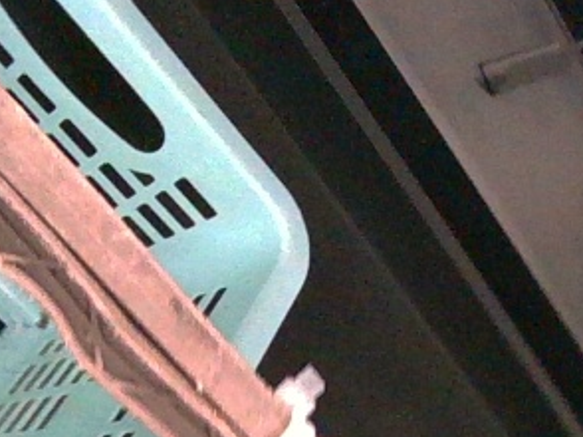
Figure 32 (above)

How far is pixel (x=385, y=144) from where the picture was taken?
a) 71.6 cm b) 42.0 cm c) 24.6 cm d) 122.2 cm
a

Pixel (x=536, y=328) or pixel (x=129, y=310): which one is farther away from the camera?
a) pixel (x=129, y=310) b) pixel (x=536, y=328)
b

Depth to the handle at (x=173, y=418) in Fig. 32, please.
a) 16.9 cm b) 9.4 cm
a

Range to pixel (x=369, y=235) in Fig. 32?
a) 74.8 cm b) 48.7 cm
a

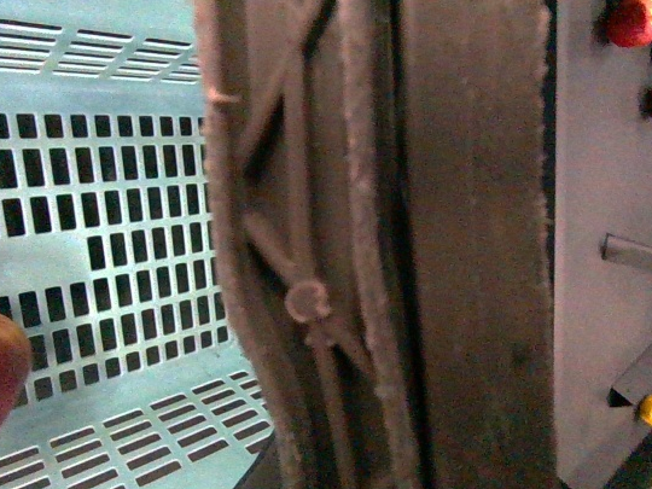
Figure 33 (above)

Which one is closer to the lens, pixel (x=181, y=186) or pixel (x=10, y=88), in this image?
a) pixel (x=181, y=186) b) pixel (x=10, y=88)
b

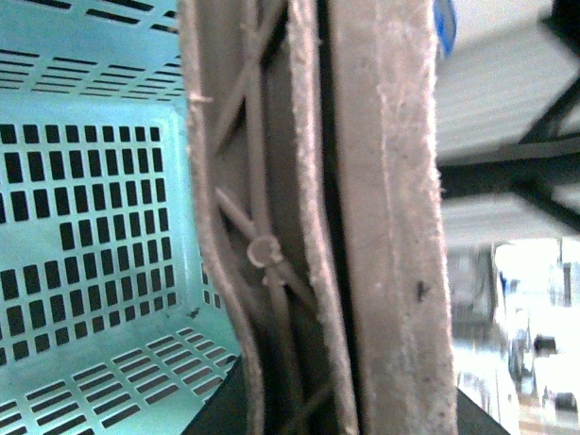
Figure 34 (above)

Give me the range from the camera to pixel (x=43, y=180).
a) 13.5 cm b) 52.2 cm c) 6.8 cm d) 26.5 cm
d

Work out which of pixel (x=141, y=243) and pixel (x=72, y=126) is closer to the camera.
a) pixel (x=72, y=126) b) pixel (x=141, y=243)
a

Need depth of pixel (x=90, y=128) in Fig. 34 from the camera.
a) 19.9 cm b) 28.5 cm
b

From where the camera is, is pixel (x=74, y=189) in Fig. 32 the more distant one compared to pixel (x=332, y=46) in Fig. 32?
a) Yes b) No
b

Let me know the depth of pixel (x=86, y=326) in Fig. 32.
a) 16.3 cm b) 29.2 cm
a

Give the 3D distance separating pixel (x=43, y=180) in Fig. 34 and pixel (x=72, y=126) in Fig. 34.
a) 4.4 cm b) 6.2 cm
a

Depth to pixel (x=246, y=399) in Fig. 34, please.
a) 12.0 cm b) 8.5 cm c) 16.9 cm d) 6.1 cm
d

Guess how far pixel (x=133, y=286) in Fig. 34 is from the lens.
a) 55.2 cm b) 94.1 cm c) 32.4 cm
c

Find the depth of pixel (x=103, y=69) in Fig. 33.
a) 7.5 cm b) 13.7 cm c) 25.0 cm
c

